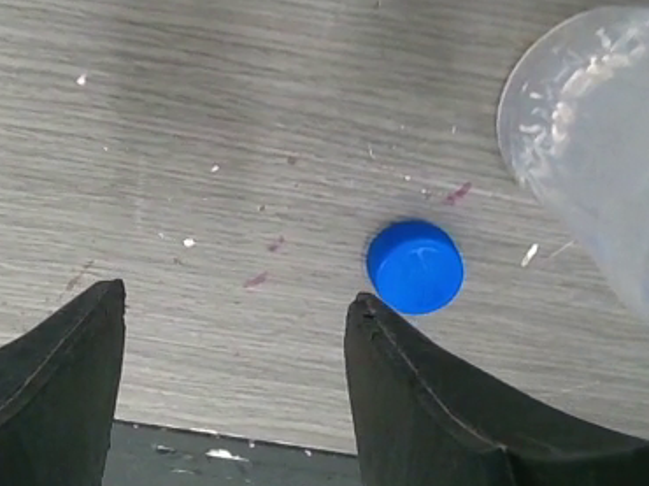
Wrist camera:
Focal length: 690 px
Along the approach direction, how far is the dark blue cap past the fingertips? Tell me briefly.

51 millimetres in the pointing direction.

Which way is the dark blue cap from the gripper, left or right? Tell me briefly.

From what I can see, right.

